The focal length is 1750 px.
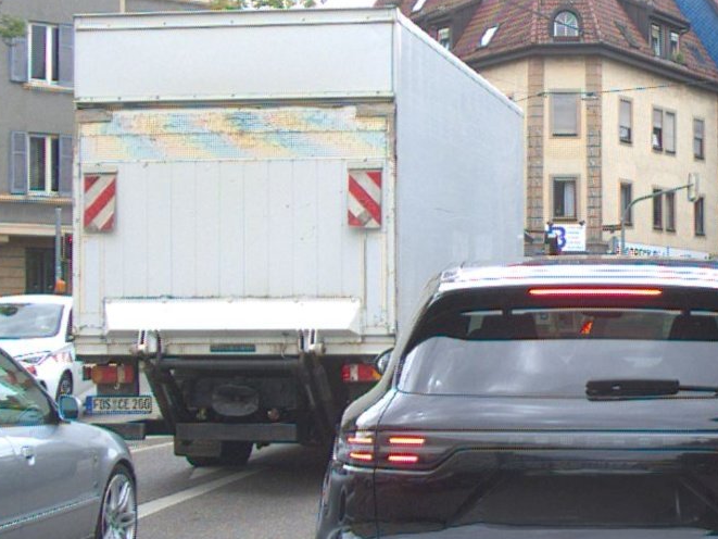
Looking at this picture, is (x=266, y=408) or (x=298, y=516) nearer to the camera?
(x=298, y=516)

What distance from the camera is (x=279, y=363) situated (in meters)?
15.8

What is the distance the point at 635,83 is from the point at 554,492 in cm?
6717

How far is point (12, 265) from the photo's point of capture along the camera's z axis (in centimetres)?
5501

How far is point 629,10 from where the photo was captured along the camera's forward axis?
73052 mm

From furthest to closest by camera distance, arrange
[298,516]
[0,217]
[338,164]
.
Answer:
[0,217] → [338,164] → [298,516]

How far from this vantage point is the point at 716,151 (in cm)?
7717

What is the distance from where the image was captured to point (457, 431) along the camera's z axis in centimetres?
555

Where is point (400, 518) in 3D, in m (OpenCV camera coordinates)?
(0.13, 0.76, 5.65)

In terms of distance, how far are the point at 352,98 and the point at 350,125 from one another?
0.66ft

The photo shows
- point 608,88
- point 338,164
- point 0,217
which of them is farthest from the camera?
point 608,88

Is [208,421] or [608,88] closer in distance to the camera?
[208,421]

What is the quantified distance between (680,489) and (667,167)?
69293 mm

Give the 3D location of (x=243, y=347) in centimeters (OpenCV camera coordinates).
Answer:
(-86, 56, 1344)

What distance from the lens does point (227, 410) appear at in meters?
13.5

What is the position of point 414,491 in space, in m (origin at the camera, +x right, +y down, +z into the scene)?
(0.18, 0.69, 5.70)

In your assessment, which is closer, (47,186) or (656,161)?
(47,186)

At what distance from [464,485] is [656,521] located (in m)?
0.63

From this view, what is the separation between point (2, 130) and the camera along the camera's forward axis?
5421 centimetres

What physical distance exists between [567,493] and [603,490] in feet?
0.52

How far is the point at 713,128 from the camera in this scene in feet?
253

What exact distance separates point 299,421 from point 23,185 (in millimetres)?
41786

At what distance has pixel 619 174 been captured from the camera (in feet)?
230
